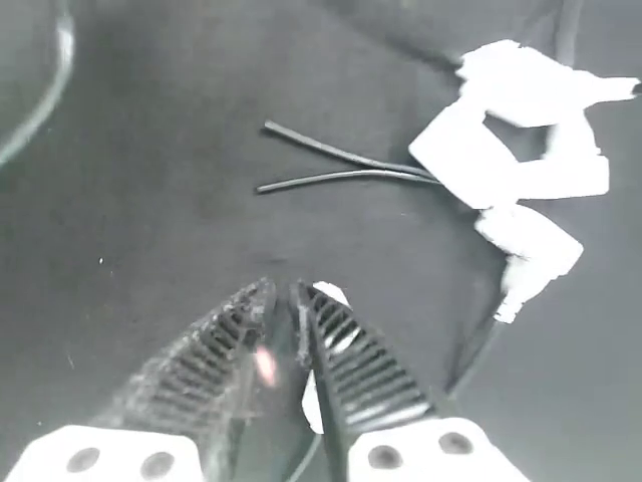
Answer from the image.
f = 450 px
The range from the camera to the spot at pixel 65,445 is 74 mm.
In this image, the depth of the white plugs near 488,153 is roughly 240 mm.
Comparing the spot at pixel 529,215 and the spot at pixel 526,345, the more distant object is the spot at pixel 526,345.
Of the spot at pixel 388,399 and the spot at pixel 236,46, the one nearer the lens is the spot at pixel 388,399.
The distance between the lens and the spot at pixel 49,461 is 71 mm.
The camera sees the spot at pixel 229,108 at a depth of 221 mm.
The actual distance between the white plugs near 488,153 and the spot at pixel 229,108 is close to 135 mm.
